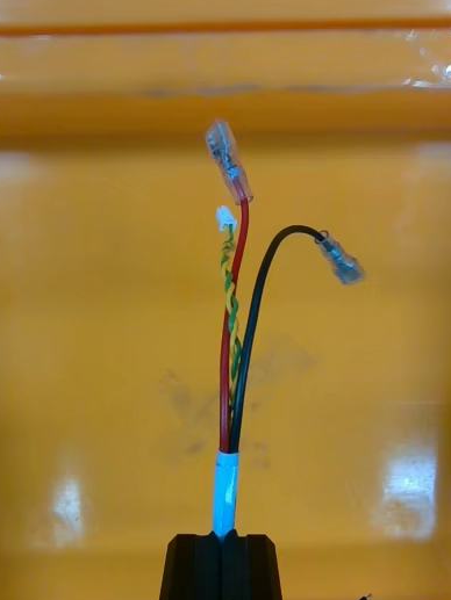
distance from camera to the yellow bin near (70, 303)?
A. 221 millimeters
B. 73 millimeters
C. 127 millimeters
A
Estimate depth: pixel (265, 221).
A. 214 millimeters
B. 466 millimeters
A
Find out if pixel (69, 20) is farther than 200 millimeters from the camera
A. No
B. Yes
A
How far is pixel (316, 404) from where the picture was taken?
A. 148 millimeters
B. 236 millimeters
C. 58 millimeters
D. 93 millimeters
B
